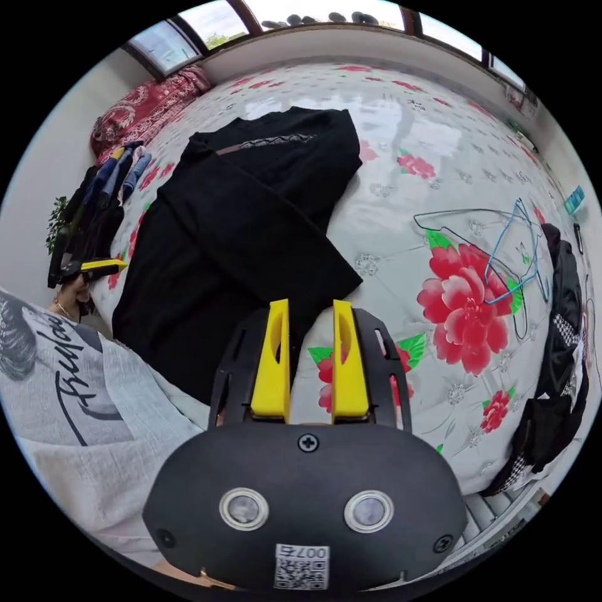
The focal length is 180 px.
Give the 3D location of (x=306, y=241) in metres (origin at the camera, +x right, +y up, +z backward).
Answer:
(0.011, 0.082, -0.214)

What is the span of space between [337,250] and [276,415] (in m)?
0.195

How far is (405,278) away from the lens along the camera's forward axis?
19.5cm

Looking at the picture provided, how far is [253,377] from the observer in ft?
0.233

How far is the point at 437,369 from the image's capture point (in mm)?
171

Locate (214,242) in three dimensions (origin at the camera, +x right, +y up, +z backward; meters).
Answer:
(-0.125, 0.095, -0.234)

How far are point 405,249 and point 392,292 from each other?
0.207 ft

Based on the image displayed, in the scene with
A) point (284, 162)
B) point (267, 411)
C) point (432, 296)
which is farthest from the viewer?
point (284, 162)

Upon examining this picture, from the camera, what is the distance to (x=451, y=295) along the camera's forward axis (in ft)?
0.584

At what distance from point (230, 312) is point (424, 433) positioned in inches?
12.16

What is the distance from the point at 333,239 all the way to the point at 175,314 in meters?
0.259

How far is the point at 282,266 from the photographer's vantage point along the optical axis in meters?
0.215

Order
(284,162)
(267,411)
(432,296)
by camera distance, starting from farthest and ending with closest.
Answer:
(284,162) > (432,296) > (267,411)

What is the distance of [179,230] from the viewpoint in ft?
0.881

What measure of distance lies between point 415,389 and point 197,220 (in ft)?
1.365

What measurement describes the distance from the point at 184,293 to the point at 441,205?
1.393ft

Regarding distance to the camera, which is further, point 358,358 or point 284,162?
point 284,162

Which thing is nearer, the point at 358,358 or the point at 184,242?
the point at 358,358

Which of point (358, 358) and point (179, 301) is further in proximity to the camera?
point (179, 301)

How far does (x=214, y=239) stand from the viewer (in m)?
0.234

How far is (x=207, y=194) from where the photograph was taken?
269mm

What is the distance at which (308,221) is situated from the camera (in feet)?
0.687

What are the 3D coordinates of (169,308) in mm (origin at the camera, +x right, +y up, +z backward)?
(-210, -3, -242)
